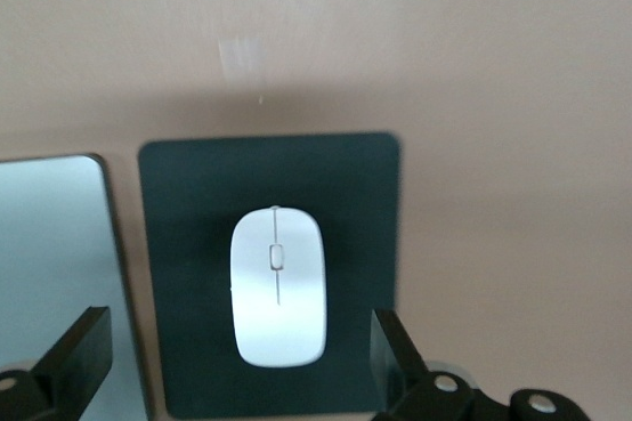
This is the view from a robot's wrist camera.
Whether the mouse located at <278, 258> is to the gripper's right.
Yes.
